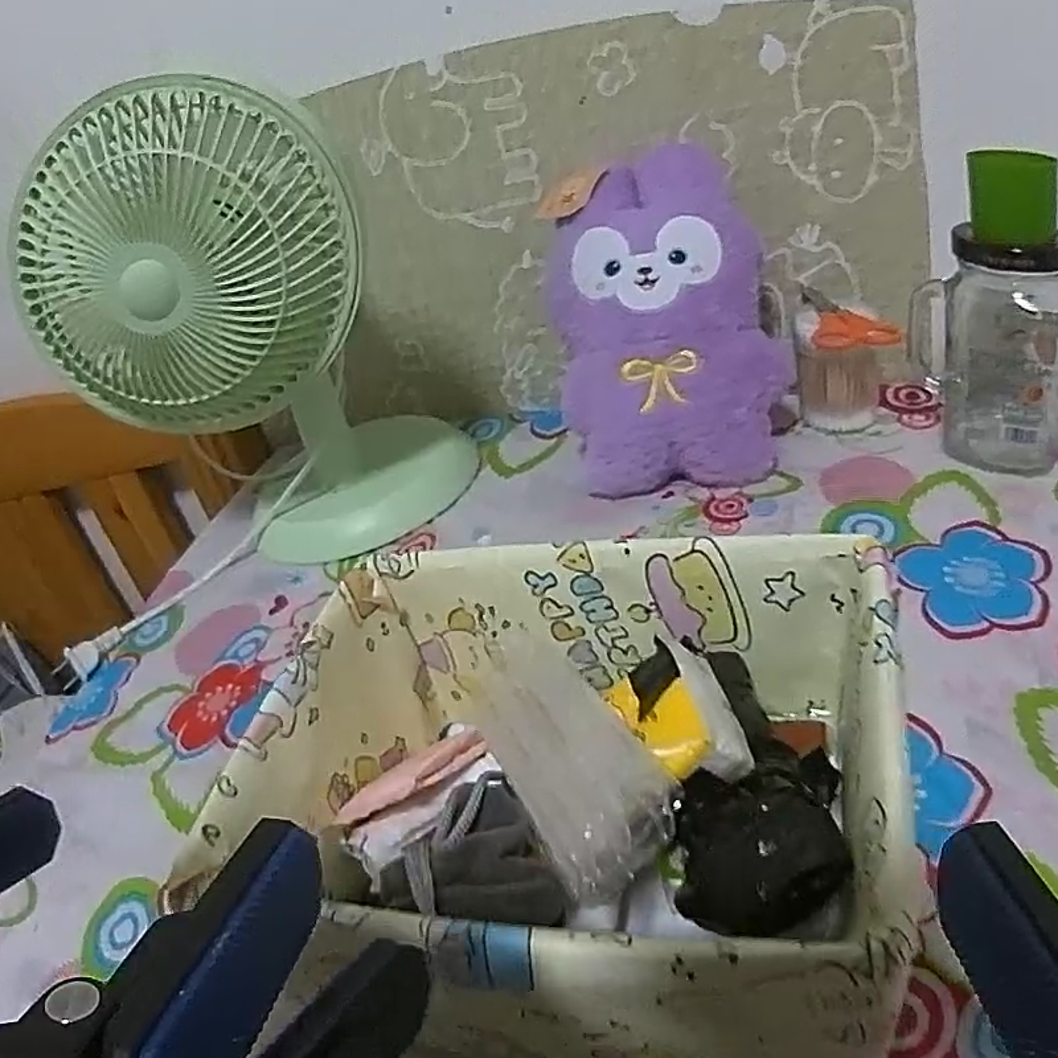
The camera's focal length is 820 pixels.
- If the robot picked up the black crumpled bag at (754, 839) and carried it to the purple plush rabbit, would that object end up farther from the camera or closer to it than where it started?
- farther
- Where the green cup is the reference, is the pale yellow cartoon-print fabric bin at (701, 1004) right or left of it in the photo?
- left
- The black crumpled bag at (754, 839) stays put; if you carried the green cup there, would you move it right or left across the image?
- left
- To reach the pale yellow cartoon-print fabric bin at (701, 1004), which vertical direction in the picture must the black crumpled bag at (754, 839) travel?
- down
